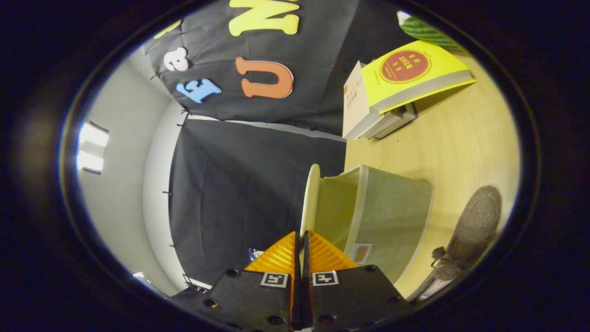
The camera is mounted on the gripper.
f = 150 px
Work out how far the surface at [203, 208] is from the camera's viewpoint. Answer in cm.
99.2cm

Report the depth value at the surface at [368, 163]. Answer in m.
0.495m

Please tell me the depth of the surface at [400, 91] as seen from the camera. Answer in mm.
190mm

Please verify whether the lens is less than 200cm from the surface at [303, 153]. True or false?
true

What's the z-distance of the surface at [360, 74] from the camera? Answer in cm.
32.5cm

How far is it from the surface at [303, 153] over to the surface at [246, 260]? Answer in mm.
1050mm

